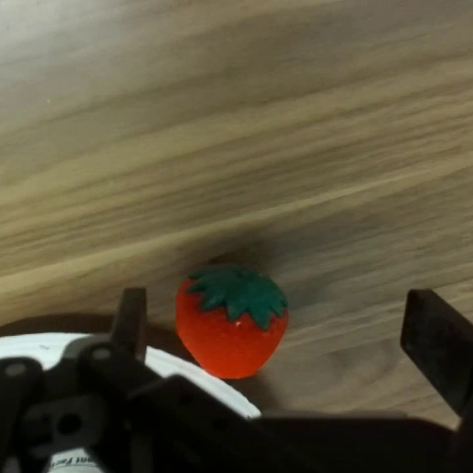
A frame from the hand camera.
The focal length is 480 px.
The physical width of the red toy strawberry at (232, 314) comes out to 0.044 m.
